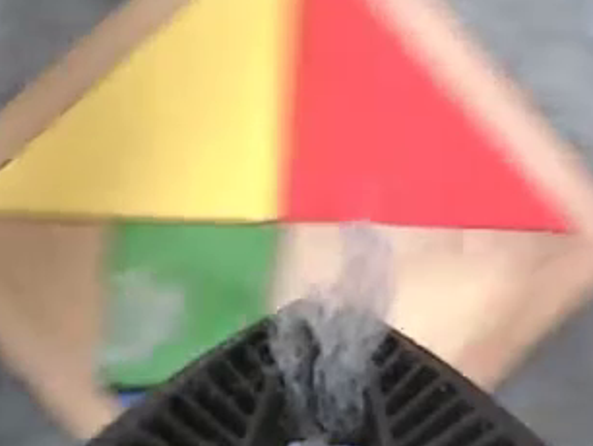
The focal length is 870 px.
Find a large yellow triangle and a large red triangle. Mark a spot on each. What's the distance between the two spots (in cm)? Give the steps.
Large yellow triangle: at (173, 136), depth ≈ 19.6 cm
Large red triangle: at (390, 150), depth ≈ 20.3 cm
Difference across the image ≈ 4.9 cm
Depth difference = 20.3 − 19.6 = 0.7 cm
Total distance = √(difference across the image² + depth difference²) = √(4.9² + 0.7²) = 4.9 cm
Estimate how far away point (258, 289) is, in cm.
19.6
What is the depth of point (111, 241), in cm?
19.3
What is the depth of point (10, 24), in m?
0.200
